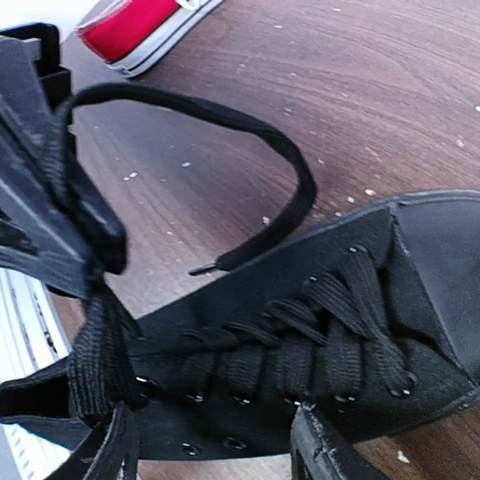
Q: Panning which way, left or right, would carry the black shoe seen at x=416, y=274 out of view before it ever reaches the centre?
A: Left
Q: Looking through the back of a transparency of this image, is the black shoe seen at x=416, y=274 on the right or left of the red sneaker seen at x=134, y=32?
A: Left
Q: To get the red sneaker seen at x=134, y=32 out of the picture by the shortest sideways route, do I slide it right or left?
A: Left
